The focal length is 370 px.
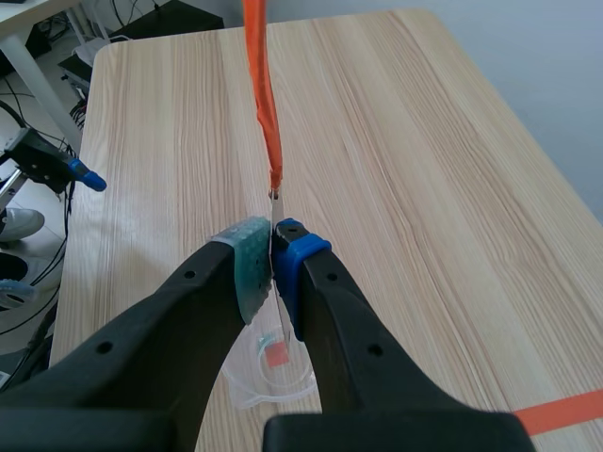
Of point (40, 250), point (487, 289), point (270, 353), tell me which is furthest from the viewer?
point (40, 250)

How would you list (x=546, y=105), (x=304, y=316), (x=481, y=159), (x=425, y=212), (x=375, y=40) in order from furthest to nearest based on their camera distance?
(x=546, y=105) → (x=375, y=40) → (x=481, y=159) → (x=425, y=212) → (x=304, y=316)

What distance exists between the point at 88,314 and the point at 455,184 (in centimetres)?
43.9

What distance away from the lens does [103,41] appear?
107.1cm

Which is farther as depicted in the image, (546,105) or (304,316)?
(546,105)

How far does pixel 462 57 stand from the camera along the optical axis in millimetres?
598

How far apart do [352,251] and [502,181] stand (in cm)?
21.8

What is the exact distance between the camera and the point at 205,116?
1.732ft

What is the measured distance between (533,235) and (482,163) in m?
0.11

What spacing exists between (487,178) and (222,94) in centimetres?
39.0

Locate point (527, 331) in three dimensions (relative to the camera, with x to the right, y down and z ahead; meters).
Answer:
(0.214, 0.105, 0.355)

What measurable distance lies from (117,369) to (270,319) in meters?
0.31

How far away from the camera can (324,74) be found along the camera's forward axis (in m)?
0.58

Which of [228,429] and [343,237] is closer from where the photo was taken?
[228,429]

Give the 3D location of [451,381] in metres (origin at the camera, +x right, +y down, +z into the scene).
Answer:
(0.131, 0.143, 0.332)

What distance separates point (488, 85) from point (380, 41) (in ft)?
0.64

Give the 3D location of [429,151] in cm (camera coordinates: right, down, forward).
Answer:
(16.1, -9.7, 48.7)

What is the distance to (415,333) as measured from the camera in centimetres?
35.6

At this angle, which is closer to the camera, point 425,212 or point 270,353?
point 270,353

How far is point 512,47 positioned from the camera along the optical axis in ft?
2.62

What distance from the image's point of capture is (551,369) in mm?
336

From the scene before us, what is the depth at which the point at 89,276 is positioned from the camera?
0.39 m

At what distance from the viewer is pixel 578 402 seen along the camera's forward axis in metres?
0.32
